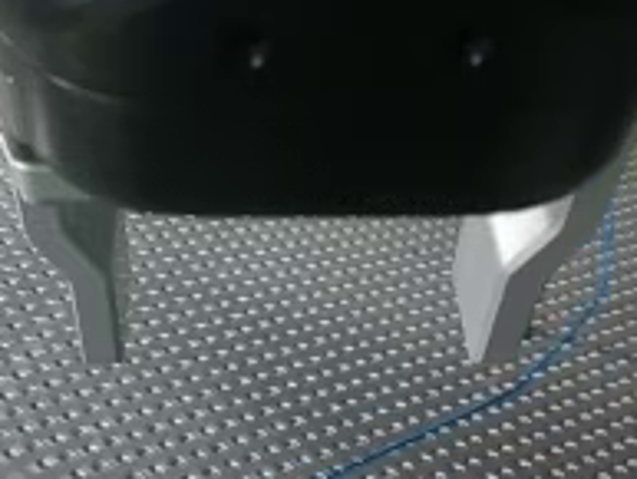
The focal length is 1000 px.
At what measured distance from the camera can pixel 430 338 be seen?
0.710 m

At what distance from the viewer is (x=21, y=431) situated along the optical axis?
558 mm

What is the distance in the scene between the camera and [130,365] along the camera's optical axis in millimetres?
621

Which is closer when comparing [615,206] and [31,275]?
[31,275]

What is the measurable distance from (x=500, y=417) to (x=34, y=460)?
0.980 ft

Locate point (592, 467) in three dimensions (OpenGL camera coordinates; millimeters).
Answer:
(170, -143, -640)

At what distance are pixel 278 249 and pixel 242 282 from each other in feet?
0.178

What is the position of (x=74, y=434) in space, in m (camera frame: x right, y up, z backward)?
(-0.141, -0.113, -0.565)

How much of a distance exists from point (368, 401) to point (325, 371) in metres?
0.035

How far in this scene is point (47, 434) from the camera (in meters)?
0.560

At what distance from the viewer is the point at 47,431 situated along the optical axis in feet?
1.842

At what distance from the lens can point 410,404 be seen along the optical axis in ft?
2.131

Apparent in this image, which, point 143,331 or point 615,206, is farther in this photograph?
point 615,206

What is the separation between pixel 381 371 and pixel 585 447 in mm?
136

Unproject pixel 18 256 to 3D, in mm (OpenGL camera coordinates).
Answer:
(-209, -11, -684)

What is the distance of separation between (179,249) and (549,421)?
28.3 cm

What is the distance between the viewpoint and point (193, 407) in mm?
603

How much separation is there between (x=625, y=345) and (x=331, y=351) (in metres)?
0.228

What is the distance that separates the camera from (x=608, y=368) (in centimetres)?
72.8

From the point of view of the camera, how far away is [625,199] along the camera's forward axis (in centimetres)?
93.6
